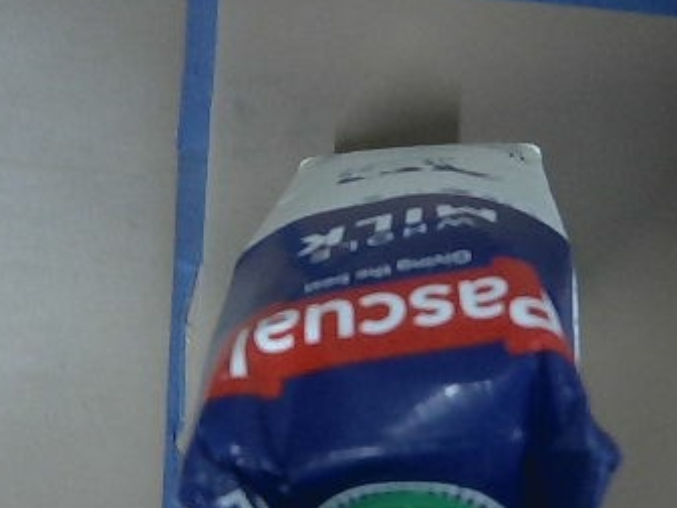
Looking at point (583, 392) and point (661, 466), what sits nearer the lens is point (583, 392).
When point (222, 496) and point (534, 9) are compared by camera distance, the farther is point (534, 9).
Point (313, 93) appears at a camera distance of 12 inches.
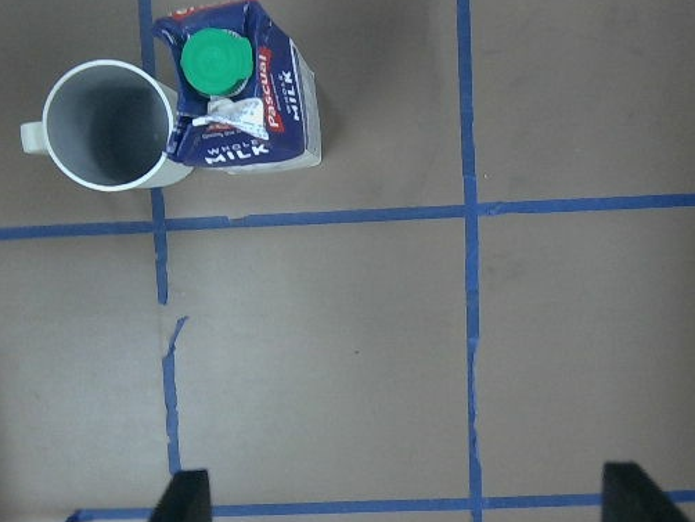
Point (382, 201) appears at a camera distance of 19 inches.
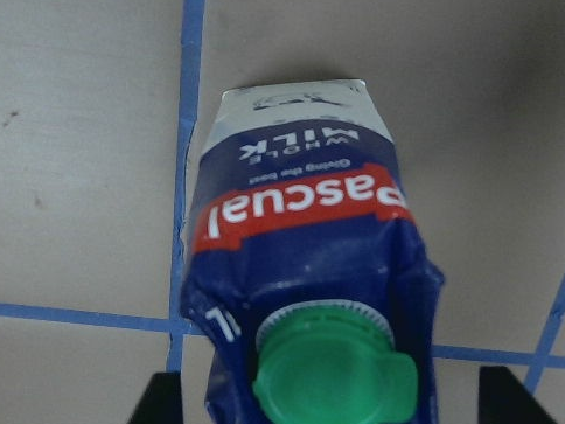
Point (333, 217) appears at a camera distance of 5 inches.
